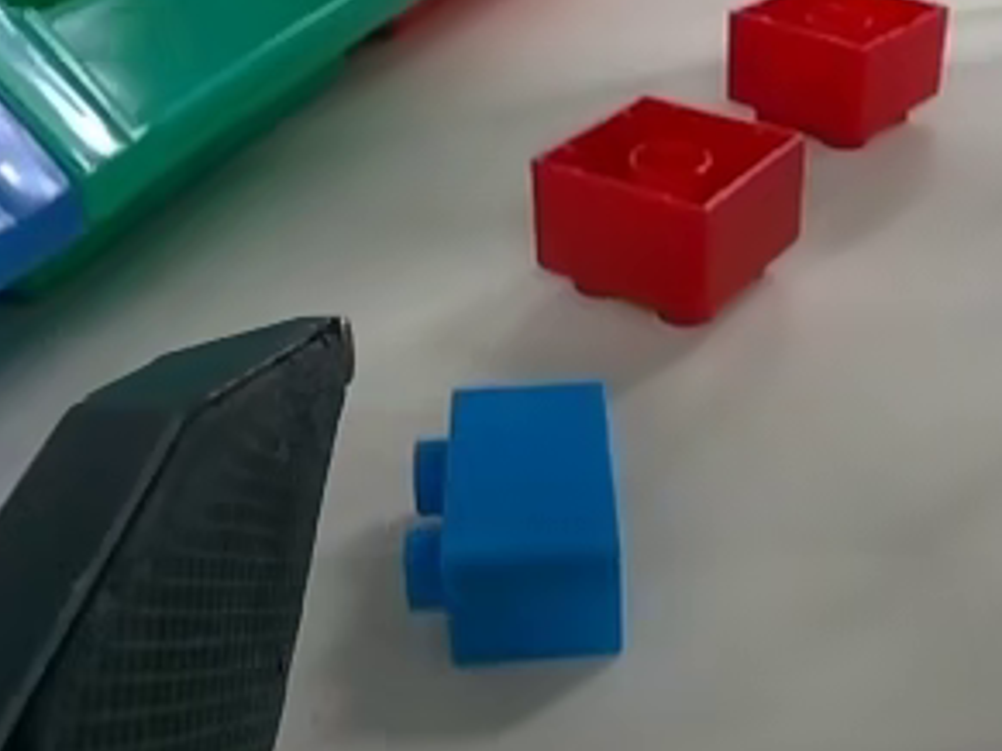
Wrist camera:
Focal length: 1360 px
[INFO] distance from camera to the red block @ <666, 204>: 20.3 centimetres
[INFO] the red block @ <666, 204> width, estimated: 4.3 centimetres
